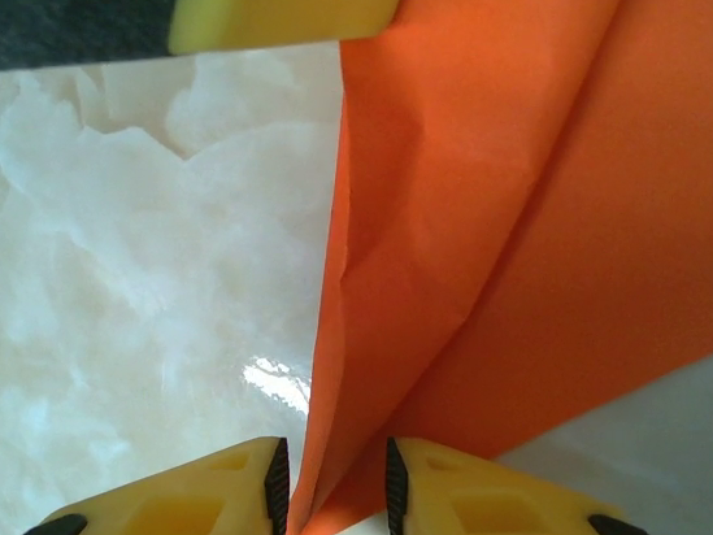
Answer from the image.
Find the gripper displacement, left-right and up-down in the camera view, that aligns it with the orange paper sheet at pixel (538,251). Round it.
The offset is 3 cm to the right and 4 cm up.
